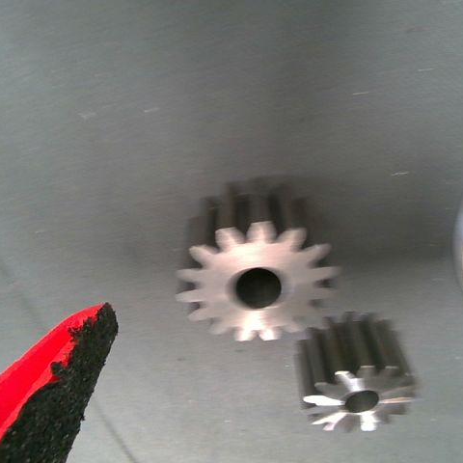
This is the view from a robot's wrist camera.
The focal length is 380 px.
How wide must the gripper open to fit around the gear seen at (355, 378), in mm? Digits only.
37
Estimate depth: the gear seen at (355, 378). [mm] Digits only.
123
